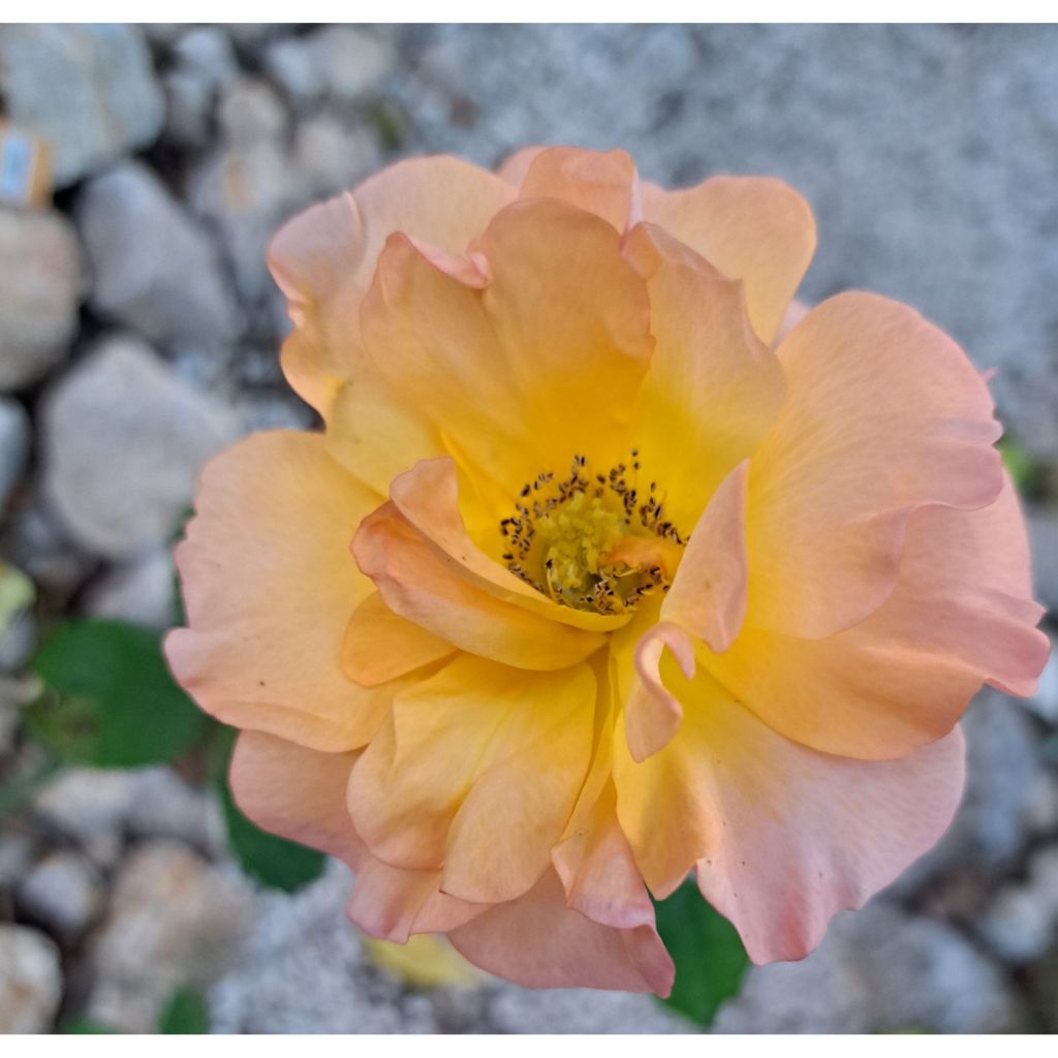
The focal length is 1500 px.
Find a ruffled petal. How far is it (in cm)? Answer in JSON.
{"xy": [862, 461], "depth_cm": 13.0}
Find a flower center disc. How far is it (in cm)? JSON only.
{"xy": [592, 537], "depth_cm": 15.3}
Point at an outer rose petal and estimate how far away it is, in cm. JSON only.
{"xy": [777, 819], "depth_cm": 13.5}
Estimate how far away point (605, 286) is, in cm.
13.7
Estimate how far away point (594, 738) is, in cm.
14.5
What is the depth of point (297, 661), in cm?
14.9
